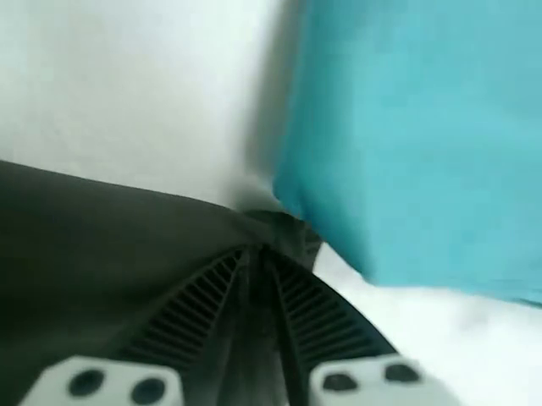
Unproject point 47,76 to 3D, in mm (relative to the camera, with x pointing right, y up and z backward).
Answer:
(-76, 41, -125)

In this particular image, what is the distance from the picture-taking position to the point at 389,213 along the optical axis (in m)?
0.103

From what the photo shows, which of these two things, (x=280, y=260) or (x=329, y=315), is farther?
(x=280, y=260)

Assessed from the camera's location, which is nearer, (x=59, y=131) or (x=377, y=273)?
(x=377, y=273)

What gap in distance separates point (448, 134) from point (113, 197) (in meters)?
0.108

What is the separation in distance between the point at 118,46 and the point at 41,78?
27 mm

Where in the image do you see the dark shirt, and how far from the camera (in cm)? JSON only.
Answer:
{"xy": [102, 245], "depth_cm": 13.4}

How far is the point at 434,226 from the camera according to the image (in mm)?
108

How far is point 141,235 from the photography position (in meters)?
0.134

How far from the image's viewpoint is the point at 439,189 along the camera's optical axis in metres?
0.108

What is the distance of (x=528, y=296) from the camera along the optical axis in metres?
0.119

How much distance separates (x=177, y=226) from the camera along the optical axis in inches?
5.29

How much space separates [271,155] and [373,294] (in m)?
0.067

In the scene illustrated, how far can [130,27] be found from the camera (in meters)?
0.124

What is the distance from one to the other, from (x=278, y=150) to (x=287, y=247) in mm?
35

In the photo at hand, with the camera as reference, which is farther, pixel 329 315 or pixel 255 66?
pixel 255 66

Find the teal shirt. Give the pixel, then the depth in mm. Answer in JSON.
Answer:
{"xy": [423, 135], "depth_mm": 106}

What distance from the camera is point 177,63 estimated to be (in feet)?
0.417

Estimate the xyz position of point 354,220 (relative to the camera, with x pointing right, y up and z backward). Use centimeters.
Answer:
(2.0, -0.5, -10.1)

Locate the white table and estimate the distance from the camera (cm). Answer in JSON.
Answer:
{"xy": [127, 76], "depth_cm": 12.7}
